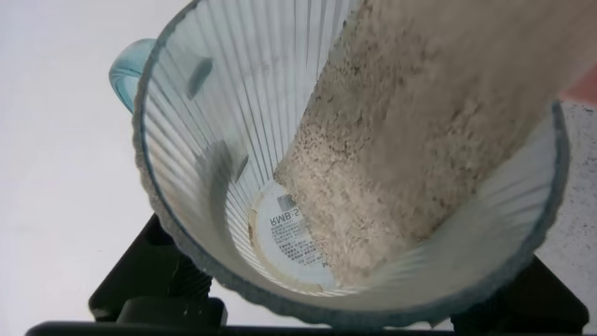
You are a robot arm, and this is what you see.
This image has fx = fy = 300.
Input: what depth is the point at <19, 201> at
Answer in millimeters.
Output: 358 millimetres
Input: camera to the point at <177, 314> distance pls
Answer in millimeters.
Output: 61 millimetres
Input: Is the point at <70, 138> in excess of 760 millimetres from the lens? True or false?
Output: False
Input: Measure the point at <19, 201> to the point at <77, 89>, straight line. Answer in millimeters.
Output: 155 millimetres
